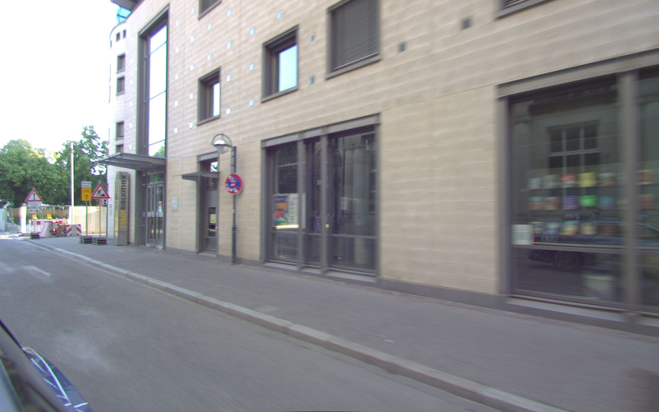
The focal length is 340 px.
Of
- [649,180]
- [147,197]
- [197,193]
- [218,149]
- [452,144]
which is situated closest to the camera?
[649,180]

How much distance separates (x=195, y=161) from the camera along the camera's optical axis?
463 inches

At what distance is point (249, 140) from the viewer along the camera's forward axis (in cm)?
964

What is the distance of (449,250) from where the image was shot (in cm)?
572

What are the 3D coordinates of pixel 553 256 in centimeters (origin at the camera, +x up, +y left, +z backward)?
(-73, -332, -496)

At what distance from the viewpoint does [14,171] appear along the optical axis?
45472 millimetres

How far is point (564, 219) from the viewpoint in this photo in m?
5.07

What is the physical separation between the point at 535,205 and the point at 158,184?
13775mm

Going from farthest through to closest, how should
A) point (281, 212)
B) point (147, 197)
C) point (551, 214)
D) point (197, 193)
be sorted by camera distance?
point (147, 197) > point (197, 193) > point (281, 212) > point (551, 214)

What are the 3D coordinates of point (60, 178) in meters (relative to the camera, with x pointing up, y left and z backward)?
(3.64, 36.80, -47.69)

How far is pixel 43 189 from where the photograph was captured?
48.6m

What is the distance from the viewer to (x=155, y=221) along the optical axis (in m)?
14.6

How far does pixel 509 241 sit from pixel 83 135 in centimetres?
6572

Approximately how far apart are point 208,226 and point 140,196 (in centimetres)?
621

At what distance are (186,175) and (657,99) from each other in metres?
12.3

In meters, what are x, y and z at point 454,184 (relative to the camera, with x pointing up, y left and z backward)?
(0.32, -2.17, -5.70)

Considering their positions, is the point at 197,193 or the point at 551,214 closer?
the point at 551,214

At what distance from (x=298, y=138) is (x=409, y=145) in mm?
3032

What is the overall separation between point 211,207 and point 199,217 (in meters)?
0.66

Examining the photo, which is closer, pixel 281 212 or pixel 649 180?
pixel 649 180

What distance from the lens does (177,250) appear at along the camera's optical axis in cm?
1249

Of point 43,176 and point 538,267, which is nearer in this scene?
point 538,267

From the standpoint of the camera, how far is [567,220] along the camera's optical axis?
5049 millimetres
